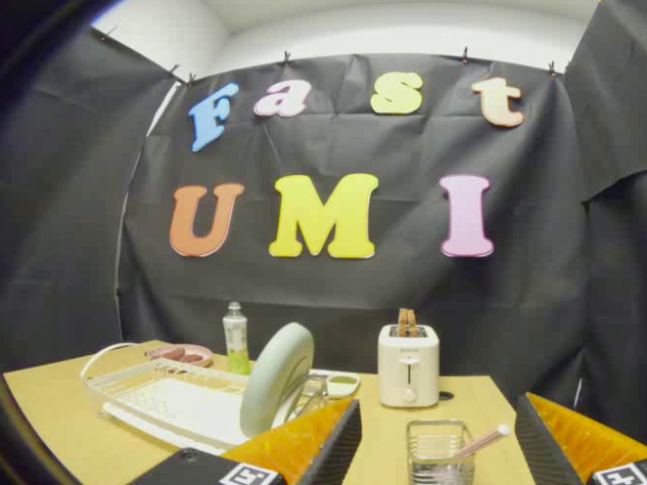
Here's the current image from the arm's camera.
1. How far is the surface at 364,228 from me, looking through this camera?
37 inches
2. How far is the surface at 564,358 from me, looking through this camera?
27 inches
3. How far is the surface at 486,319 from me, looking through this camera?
31 inches
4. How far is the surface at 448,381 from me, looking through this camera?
25 inches
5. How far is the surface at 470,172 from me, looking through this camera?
34 inches
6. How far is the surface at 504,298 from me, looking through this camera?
31 inches
